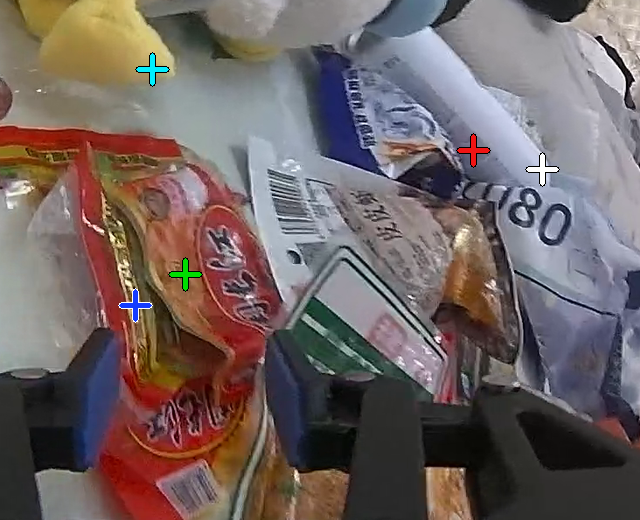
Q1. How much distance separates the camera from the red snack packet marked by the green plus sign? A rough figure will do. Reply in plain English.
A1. That's 208 mm.

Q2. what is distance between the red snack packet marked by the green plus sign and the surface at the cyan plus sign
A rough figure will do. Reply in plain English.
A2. Around 71 mm, point to point.

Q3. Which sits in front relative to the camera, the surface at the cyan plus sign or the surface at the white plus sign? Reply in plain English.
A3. Pretty sure it's the surface at the cyan plus sign.

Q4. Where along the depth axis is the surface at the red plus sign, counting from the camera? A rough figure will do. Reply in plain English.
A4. That's 470 mm.

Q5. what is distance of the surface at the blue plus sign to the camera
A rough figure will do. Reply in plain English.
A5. 188 mm.

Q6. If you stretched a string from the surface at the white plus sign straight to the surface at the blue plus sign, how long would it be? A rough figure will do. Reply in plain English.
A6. My estimate is 382 mm.

